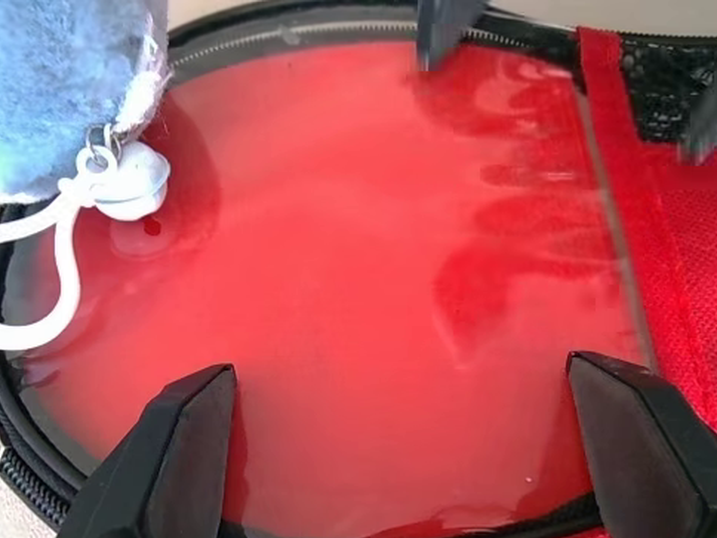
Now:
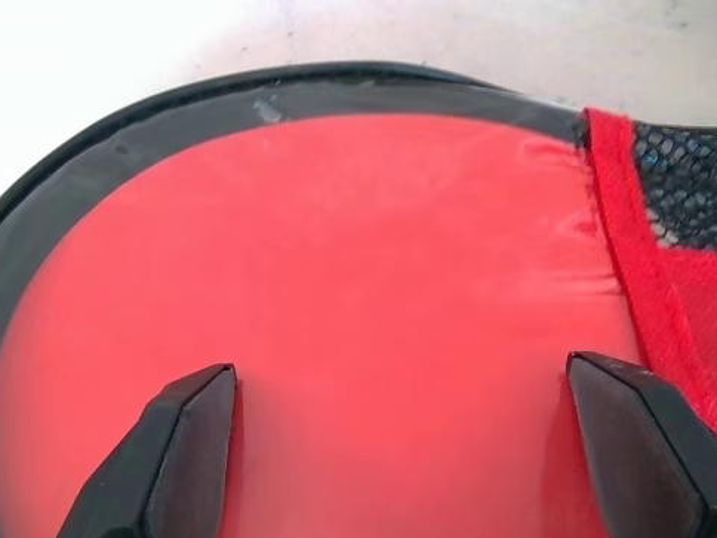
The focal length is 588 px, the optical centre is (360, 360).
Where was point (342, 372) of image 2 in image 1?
[346, 252]
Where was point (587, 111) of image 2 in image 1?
[578, 31]
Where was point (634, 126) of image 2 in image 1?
[621, 42]
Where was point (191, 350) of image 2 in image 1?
[211, 237]
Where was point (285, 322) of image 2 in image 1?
[294, 212]
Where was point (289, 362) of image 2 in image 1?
[298, 245]
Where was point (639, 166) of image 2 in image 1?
[622, 74]
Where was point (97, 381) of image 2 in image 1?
[128, 264]
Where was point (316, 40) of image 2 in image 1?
out of view
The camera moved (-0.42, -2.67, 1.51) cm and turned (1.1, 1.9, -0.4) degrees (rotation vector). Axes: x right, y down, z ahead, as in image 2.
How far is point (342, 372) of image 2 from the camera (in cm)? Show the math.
Same point in image 1: (346, 252)
Lens distortion: small
With the camera's turn undone = (346, 252) rotated by (-1.1, -1.9, 0.4) degrees = (327, 263)
Shift in y = 263 - 372 = -109 px
Pixels from centre = 263 - 360 = -97 px
Depth = (focal length · move down - pixels from centre · move ahead) / shift = (588 · (-2.67) - (-97) · 1.51) / (-109) = (-1569.96 - (-146.47)) / (-109) = -1423.49 / (-109) = 13.1 cm
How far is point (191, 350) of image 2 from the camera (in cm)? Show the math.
Same point in image 1: (211, 237)
Lens distortion: small
With the camera's turn undone = (211, 237) rotated by (-1.1, -1.9, 0.4) degrees = (192, 247)
Shift in y = 247 - 350 = -103 px
Pixels from centre = 247 - 360 = -113 px
Depth = (focal length · move down - pixels from centre · move ahead) / shift = (588 · (-2.67) - (-113) · 1.51) / (-103) = (-1569.96 - (-170.63)) / (-103) = -1399.33 / (-103) = 13.6 cm
